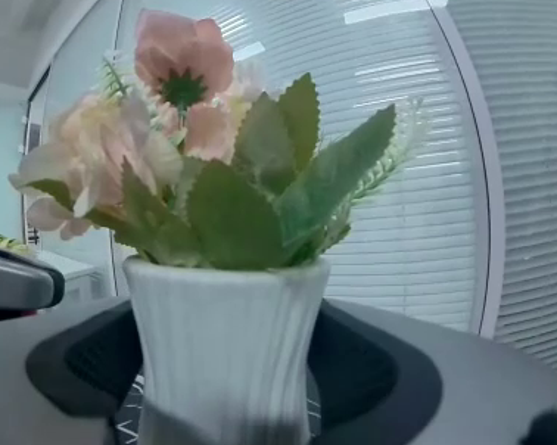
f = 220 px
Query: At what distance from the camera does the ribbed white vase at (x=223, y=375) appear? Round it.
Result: 6 centimeters.
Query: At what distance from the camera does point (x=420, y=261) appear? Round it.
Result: 44 centimeters.
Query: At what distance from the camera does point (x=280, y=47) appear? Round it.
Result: 46 centimeters.
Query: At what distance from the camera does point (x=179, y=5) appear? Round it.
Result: 53 centimeters.
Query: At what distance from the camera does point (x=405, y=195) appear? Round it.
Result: 43 centimeters.
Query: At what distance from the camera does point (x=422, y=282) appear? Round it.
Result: 44 centimeters.
